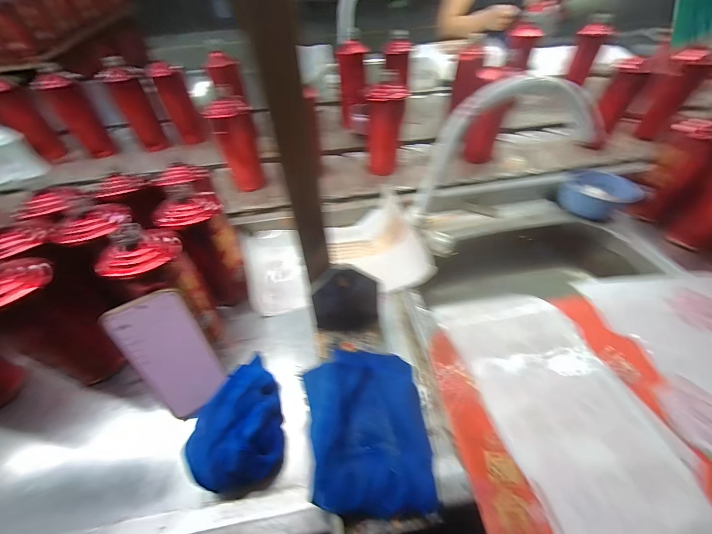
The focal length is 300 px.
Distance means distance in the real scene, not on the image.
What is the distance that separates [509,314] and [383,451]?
271 mm

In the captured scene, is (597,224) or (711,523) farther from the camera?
(597,224)

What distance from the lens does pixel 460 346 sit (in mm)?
423

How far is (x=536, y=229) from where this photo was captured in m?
0.614

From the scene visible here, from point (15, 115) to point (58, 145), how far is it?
0.117m

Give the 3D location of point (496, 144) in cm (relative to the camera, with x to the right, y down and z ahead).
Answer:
(34.7, -30.2, 74.6)

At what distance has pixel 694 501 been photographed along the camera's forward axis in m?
0.299

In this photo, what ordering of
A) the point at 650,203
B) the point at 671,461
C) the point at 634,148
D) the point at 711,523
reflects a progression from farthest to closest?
1. the point at 634,148
2. the point at 650,203
3. the point at 671,461
4. the point at 711,523

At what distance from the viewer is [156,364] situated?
358mm

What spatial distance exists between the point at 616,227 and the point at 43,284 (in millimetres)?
882

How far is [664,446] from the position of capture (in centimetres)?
33.0

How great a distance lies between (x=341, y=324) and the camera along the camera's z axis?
1.460ft

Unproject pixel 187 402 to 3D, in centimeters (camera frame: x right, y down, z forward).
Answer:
(-21.8, 17.6, 39.1)

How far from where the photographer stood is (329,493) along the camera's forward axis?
0.293 meters

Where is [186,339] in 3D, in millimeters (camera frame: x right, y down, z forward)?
(-213, 91, 378)

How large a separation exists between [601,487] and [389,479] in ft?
0.713

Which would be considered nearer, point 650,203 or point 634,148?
point 650,203

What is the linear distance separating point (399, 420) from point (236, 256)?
31.7 cm

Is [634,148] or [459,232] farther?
[634,148]

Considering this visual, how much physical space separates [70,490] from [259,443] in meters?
0.221

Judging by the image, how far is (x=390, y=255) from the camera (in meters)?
0.540

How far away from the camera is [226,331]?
0.467 m

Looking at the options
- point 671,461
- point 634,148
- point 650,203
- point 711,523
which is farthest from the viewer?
point 634,148
